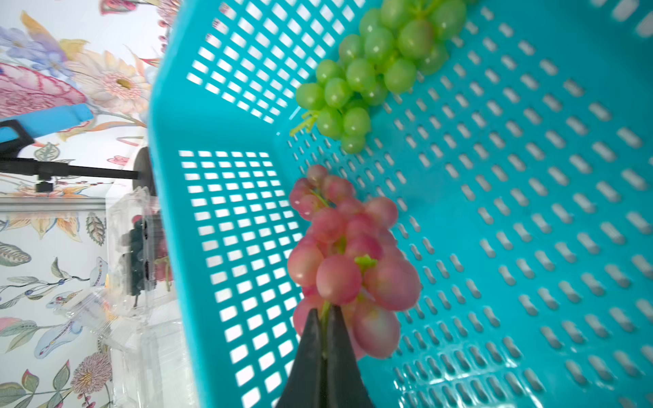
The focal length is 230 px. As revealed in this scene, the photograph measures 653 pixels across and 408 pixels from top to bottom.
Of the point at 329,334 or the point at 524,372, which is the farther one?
the point at 524,372

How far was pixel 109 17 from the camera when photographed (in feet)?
0.96

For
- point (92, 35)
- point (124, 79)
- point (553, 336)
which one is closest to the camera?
point (553, 336)

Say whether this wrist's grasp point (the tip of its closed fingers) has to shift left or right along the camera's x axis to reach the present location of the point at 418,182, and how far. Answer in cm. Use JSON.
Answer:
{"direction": "right", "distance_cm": 6.7}

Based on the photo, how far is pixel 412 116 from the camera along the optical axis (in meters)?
0.16

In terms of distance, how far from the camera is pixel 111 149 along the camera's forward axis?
53.3 centimetres

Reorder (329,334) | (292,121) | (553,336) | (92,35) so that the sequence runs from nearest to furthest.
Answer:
(329,334) < (553,336) < (292,121) < (92,35)

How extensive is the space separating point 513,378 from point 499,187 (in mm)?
96

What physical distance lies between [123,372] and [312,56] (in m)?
0.76

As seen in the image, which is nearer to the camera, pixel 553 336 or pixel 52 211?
pixel 553 336

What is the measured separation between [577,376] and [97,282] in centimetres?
100.4

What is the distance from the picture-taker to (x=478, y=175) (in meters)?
0.13

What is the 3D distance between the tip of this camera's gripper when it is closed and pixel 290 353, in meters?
0.07

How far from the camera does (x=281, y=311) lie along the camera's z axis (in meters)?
0.16

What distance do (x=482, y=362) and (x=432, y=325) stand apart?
0.093ft

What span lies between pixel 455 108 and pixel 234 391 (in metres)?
0.20

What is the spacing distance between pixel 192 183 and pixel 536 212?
8.38 inches

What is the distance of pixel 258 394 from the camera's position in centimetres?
12.5

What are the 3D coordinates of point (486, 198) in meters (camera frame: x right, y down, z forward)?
(0.097, 0.001, 0.132)

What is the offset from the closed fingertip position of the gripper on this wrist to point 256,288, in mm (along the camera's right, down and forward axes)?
(-43, 7, 59)

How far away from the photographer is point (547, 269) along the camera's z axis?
0.12 m

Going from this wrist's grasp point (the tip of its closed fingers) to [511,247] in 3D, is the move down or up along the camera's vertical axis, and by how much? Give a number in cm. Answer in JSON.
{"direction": "up", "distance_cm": 2.5}

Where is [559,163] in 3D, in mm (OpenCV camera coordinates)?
(121, -15, 114)

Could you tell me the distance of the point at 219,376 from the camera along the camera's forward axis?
0.394ft

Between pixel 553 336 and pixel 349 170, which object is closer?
pixel 553 336

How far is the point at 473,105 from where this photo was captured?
0.450 feet

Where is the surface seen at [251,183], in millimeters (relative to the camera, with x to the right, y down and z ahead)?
(-58, -10, 197)
